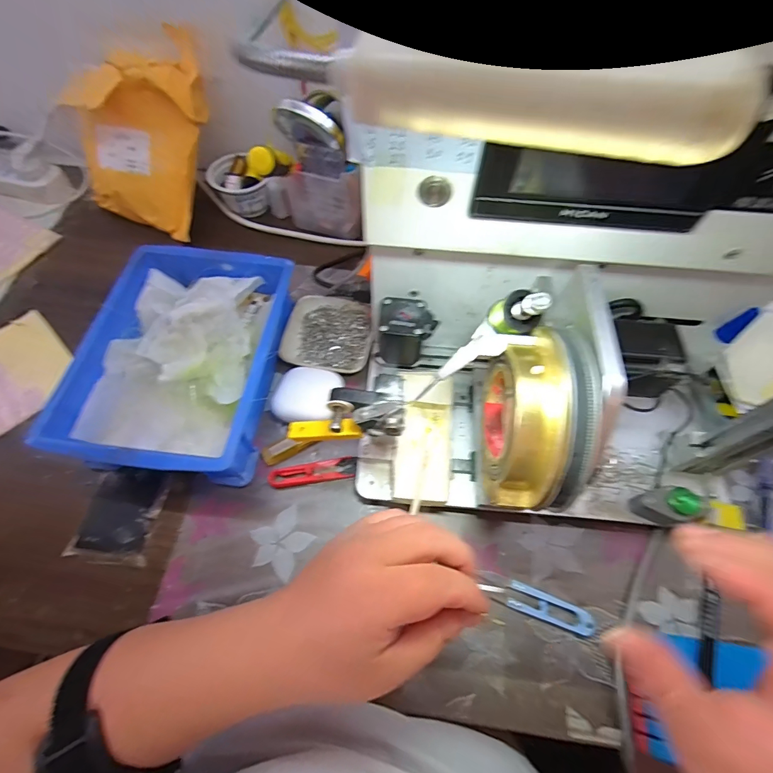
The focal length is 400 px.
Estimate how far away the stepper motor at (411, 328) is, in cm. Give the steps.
Edge pixels: (408, 297), (408, 369)
True span ≈ 6.9 cm
Apparent span = 369 - 297 = 72 px
Distance = focal length × true span / apparent span = 400 × 6.9 / 72 = 38.3 cm
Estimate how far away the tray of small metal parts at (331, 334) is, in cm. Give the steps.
Edge pixels: (281, 337), (371, 336)
True span ≈ 10.5 cm
Apparent span = √((371 - 281)² + (337 - 336)²) = 90 px
Distance = focal length × true span / apparent span = 400 × 10.5 / 90 = 46.7 cm
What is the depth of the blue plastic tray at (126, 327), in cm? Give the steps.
Edge pixels: (189, 247), (141, 469)
True span ≈ 23.9 cm
Apparent span = √((189 - 141)² + (469 - 247)²) = 227 px
Distance = focal length × true span / apparent span = 400 × 23.9 / 227 = 42.1 cm
